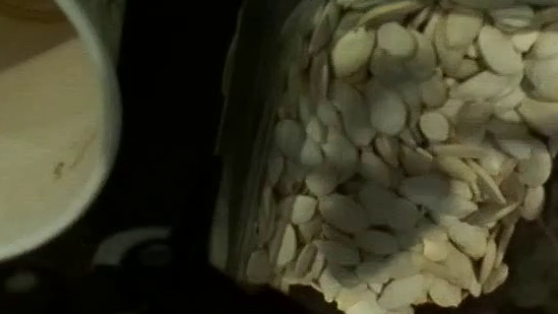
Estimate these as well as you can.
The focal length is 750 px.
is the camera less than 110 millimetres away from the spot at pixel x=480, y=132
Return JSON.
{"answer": false}

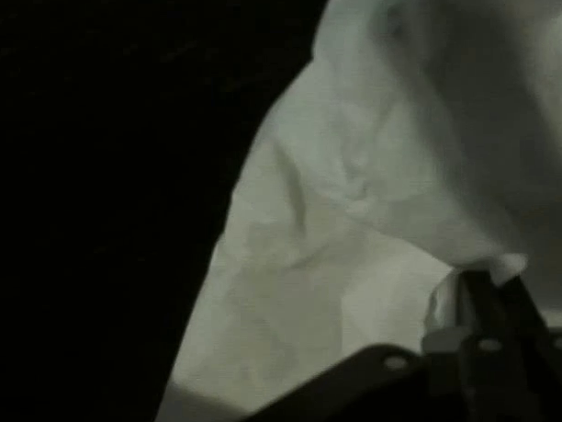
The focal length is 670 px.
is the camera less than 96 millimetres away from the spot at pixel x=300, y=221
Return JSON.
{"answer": false}

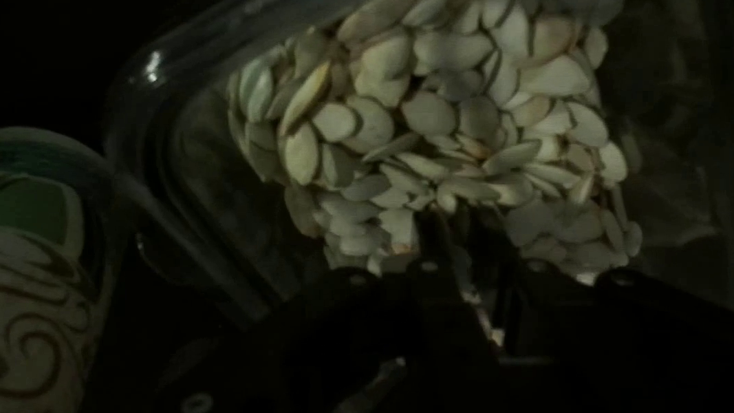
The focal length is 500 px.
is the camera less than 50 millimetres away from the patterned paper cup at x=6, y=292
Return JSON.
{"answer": false}

